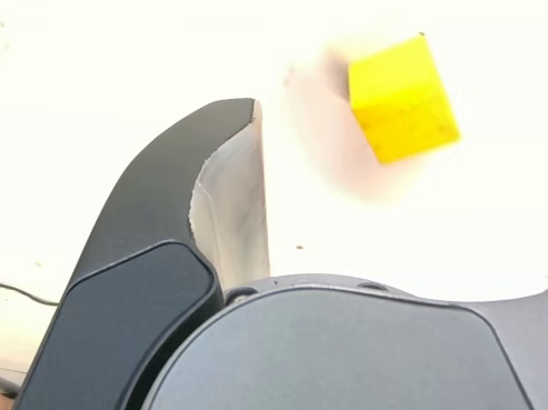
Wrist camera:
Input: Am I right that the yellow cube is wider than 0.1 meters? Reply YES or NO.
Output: NO
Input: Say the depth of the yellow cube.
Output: The image puts the yellow cube at a depth of 0.200 meters.
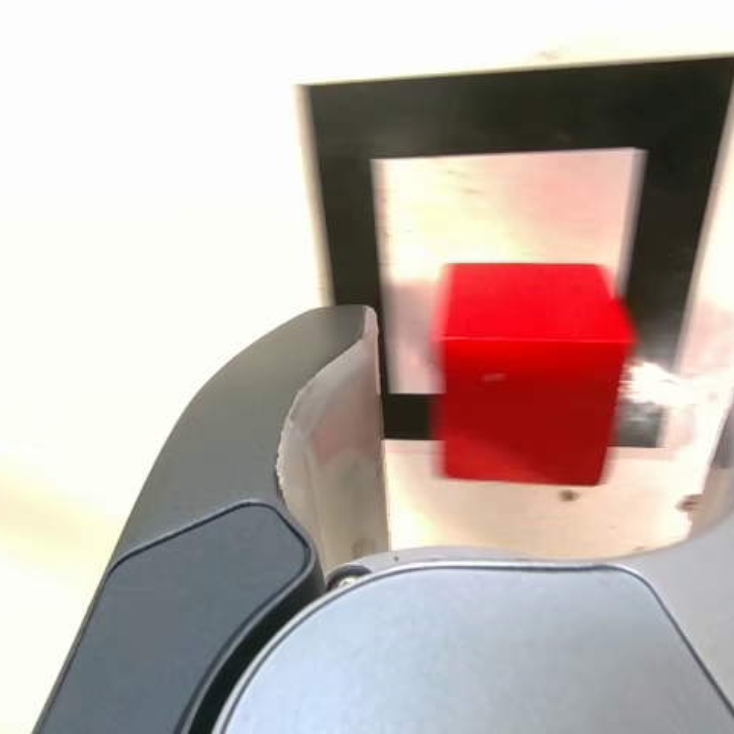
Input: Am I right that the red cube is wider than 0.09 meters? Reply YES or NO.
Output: NO
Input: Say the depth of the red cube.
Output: The image puts the red cube at a depth of 0.127 meters.
